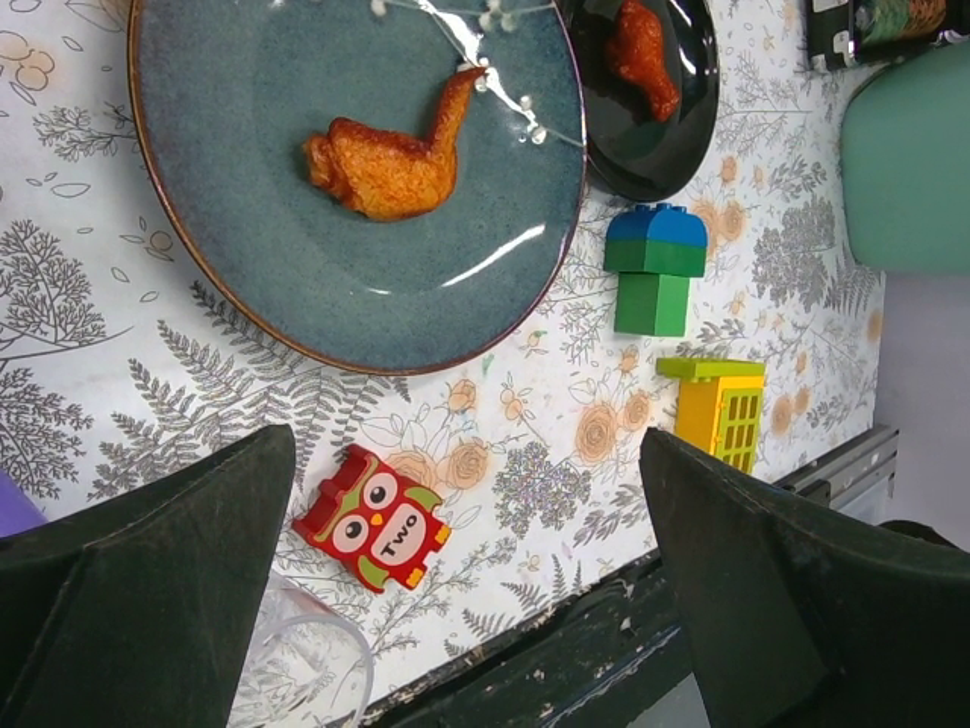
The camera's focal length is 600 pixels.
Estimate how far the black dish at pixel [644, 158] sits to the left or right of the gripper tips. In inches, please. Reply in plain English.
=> The sideways correction needed to align the end effector with the black dish at pixel [644, 158] is 4.2 in right.
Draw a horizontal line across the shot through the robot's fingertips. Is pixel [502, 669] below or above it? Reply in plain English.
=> In the shot, pixel [502, 669] is below the robot's fingertips.
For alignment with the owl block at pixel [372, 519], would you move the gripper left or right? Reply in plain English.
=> Aligning the TCP with the owl block at pixel [372, 519] requires a shift to the left.
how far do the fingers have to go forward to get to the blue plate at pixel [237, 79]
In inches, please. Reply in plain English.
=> For the fingertips to be even with the blue plate at pixel [237, 79], the arm must advance 5.6 in.
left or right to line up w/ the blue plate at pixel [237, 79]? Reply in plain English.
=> Relative to the end effector, the blue plate at pixel [237, 79] falls on the left.
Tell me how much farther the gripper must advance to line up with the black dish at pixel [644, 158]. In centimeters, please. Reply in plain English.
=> Along the tool axis, the black dish at pixel [644, 158] sits beyond the tool tip by 25.7 cm.
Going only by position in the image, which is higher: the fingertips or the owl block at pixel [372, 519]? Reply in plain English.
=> In the image, the fingertips appear higher than the owl block at pixel [372, 519].
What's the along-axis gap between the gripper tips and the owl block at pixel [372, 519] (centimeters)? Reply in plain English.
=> The forward distance from the fingertips along the gripper's axis to the owl block at pixel [372, 519] is 4.0 cm.
